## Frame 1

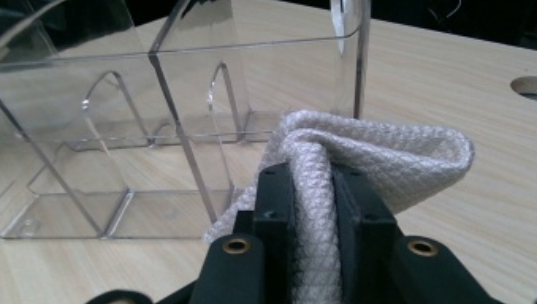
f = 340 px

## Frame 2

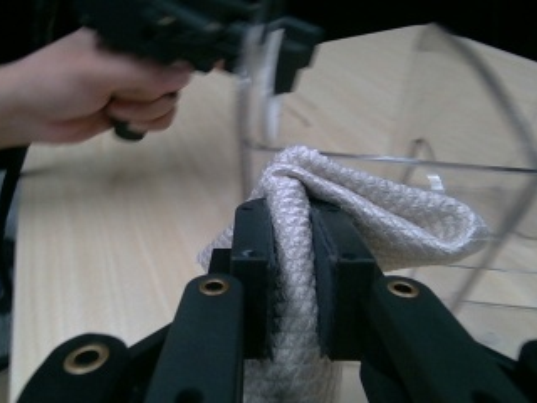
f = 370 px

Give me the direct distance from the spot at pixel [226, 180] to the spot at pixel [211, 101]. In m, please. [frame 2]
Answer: 0.143 m
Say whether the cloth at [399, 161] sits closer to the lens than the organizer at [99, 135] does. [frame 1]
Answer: yes
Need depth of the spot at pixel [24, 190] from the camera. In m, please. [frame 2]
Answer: 0.286 m
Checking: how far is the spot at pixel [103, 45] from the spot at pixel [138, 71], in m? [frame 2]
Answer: 0.025 m
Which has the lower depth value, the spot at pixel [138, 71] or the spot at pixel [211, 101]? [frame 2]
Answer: the spot at pixel [138, 71]
